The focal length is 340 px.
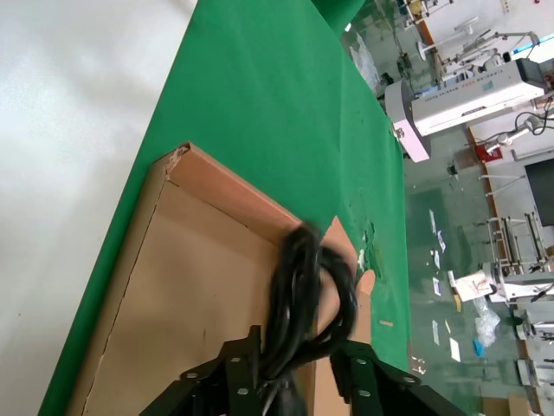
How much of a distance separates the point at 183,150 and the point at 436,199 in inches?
156.15

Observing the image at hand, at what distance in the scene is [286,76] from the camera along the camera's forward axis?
47.5cm

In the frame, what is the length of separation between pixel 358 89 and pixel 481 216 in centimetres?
547.9

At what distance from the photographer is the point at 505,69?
2426 millimetres

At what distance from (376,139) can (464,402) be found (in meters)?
3.187

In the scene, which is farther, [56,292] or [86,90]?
[86,90]

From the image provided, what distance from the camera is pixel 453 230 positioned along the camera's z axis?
13.048ft

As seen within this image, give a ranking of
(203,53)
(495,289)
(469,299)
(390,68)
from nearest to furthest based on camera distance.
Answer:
(203,53)
(390,68)
(469,299)
(495,289)

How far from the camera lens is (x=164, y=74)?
30.8cm

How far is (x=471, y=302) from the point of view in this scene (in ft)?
12.427

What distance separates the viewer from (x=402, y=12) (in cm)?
425.7

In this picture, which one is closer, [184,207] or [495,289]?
[184,207]

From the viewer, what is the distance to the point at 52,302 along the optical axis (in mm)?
199

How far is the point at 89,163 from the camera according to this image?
235 mm

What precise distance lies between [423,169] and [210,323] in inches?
149.27

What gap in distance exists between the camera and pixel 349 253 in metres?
0.455

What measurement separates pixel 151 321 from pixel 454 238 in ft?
14.026

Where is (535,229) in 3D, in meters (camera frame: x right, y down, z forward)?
(3.761, 0.277, 4.916)

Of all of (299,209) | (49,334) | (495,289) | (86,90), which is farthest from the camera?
(495,289)

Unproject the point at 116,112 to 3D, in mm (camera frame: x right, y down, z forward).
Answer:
(-126, -76, 260)

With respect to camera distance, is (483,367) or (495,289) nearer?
(483,367)

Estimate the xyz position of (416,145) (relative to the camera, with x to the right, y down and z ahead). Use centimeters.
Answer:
(113.3, -53.5, 277.6)

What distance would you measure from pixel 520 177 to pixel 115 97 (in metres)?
6.326
